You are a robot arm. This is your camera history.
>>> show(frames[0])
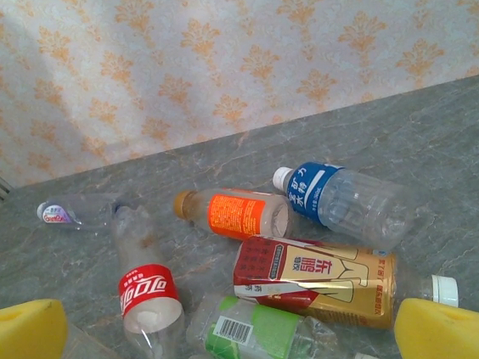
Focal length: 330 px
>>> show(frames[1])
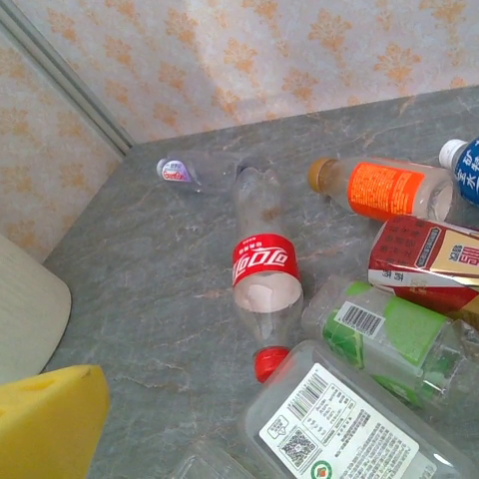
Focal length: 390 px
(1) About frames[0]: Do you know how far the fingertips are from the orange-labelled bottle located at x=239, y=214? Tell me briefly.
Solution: 271 millimetres in a straight line.
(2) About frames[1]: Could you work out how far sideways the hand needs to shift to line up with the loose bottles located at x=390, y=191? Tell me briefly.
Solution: Roughly 77 millimetres right.
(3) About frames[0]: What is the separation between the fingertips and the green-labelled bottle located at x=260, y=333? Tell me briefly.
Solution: About 199 millimetres from the green-labelled bottle located at x=260, y=333.
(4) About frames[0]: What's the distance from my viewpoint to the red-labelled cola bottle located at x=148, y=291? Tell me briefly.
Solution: It's roughly 340 millimetres from the lens.
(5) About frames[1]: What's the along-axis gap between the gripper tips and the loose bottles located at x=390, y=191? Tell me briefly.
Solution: It's 248 millimetres.
